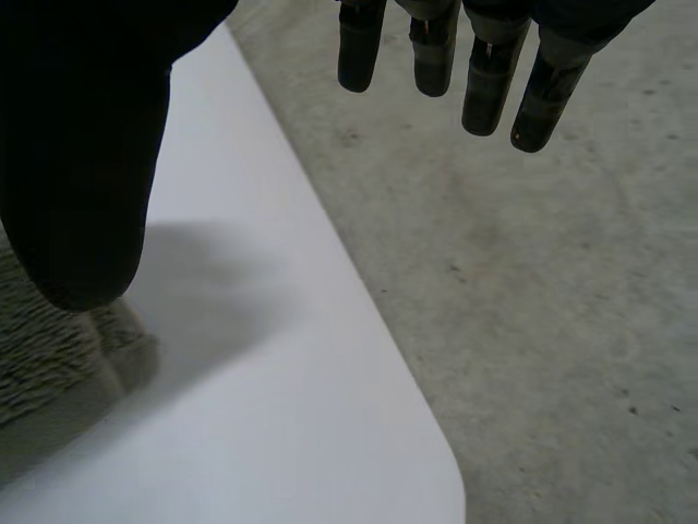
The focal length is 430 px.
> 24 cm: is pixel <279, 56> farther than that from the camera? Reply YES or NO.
YES
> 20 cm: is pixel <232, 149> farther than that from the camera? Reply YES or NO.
YES
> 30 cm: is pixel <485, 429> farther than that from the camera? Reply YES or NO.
YES
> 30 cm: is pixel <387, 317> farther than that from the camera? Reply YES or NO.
YES
